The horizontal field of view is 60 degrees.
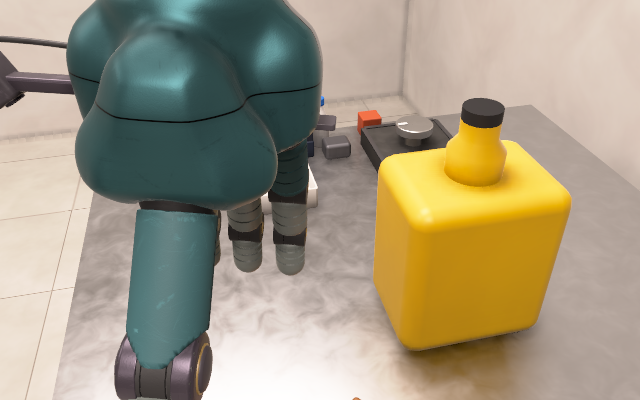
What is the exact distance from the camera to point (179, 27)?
22.7 centimetres

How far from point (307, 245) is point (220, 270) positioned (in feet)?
0.63

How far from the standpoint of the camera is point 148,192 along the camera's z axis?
237 mm

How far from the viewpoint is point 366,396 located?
34.68 inches

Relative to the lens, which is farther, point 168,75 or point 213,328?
point 213,328

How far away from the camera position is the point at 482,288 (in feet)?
2.87

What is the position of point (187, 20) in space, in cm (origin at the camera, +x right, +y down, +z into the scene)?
(-5.5, -7.4, 22.9)

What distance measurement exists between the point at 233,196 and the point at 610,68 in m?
1.97

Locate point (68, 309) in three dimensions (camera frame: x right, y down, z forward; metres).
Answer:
(-1.027, 0.447, 2.257)

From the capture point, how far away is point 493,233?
811 millimetres

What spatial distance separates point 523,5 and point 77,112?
265.1cm

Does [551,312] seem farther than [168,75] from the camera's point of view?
Yes

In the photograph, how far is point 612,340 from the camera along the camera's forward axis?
3.166 ft

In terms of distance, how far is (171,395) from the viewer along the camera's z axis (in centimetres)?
24.4

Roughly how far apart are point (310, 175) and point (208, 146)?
110.3 cm

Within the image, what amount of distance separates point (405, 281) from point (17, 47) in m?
3.14

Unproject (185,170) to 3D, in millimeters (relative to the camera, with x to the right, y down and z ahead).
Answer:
(-56, -12, 229)

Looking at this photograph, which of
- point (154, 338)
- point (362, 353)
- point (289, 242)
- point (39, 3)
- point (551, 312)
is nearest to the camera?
point (154, 338)

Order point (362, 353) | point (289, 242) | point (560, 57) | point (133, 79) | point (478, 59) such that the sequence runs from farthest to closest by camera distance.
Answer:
point (478, 59) → point (560, 57) → point (362, 353) → point (289, 242) → point (133, 79)

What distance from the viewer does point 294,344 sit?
3.182 feet

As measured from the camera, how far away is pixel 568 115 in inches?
83.51

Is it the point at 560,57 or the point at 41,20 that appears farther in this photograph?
the point at 41,20

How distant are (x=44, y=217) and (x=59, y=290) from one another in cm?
59.3
